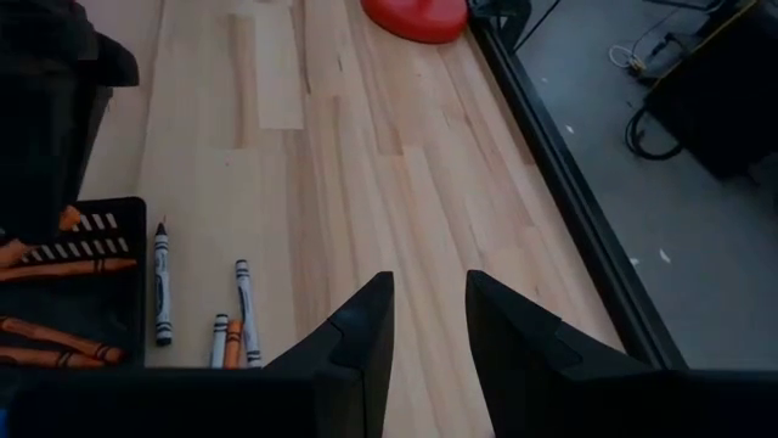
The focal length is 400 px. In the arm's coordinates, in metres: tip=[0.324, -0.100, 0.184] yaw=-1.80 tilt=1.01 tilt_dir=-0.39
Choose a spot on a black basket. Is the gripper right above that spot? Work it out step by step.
Black basket: at (90, 305)
Spot straight below the gripper: (336, 413)
Error right in the image ~ -0.166 m
Error up in the image ~ 0.054 m
Image right, in the arm's axes = (cos(yaw), sin(yaw)) = (cos(-1.80), sin(-1.80)) = (-0.227, -0.974)
Image up, in the arm's axes = (-sin(yaw), cos(yaw)) = (0.974, -0.227)
Move = error right * image right + error up * image up = -0.166 * (-0.227, -0.974) + 0.054 * (0.974, -0.227) = (0.090, 0.149) m
Goal = tip + move = (0.324, -0.100) + (0.090, 0.149) = (0.414, 0.049) m
Length of the move = sqrt(0.090**2 + 0.149**2) = 0.174 m
Lined up (within 0.02 m)? 0.174 >= 0.02, so no
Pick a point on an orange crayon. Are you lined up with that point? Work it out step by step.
Orange crayon: at (15, 326)
Spot straight below the gripper: (336, 413)
Error right in the image ~ -0.195 m
Error up in the image ~ 0.036 m
Image right, in the arm's axes = (cos(yaw), sin(yaw)) = (cos(-1.80), sin(-1.80)) = (-0.227, -0.974)
Image up, in the arm's axes = (-sin(yaw), cos(yaw)) = (0.974, -0.227)
Move = error right * image right + error up * image up = -0.195 * (-0.227, -0.974) + 0.036 * (0.974, -0.227) = (0.079, 0.182) m
Goal = tip + move = (0.324, -0.100) + (0.079, 0.182) = (0.403, 0.082) m
Length of the move = sqrt(0.079**2 + 0.182**2) = 0.198 m
Lined up (within 0.02 m)? 0.198 >= 0.02, so no
